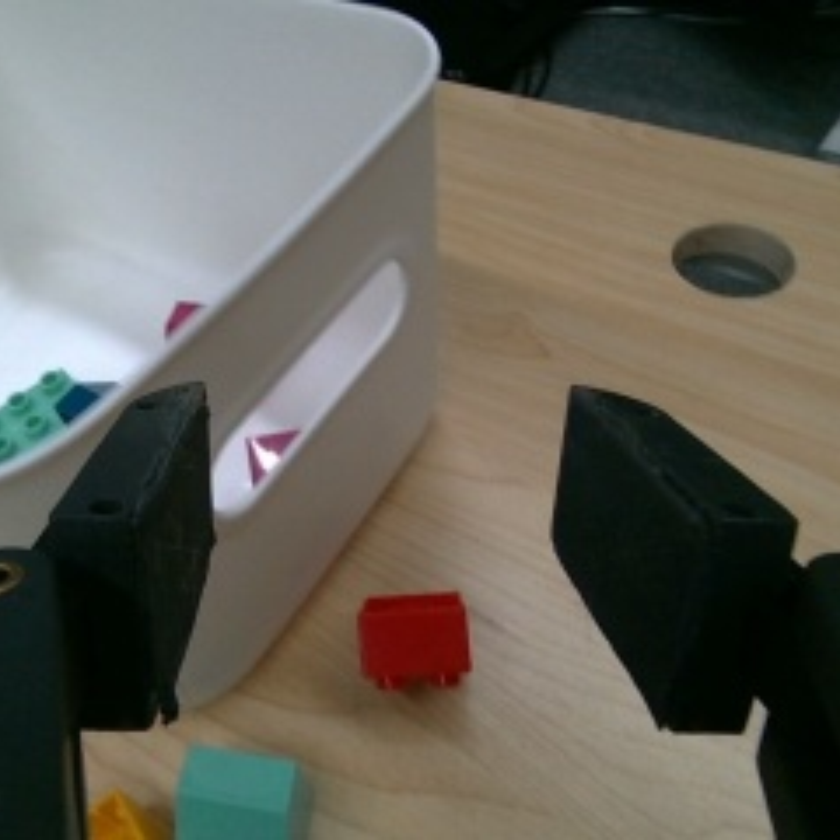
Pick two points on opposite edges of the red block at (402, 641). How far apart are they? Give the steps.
Real size ≈ 3.1 cm
Opposite edges: (358, 644), (466, 637)
Apparent size = √((466 - 358)² + (644 - 637)²) = 108 px
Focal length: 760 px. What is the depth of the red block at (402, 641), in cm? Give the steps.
Distance from the camera = focal length × real size / apparent size = 760 × 3.1 / 108 = 21.8 cm
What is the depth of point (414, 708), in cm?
23.7
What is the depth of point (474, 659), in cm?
24.4
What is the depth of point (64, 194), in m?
0.377
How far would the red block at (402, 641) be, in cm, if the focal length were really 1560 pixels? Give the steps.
Distance from the camera = focal length × real size / apparent size = 1560 × 3.1 / 108 = 44.8 cm
